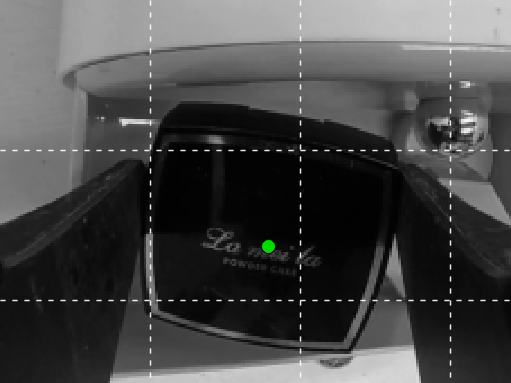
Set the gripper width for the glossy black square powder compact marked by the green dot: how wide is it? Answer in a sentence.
In reality, the glossy black square powder compact marked by the green dot is 2.4 inches wide.

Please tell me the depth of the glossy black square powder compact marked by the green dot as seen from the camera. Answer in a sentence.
The range from the camera to the glossy black square powder compact marked by the green dot is 5.4 inches.

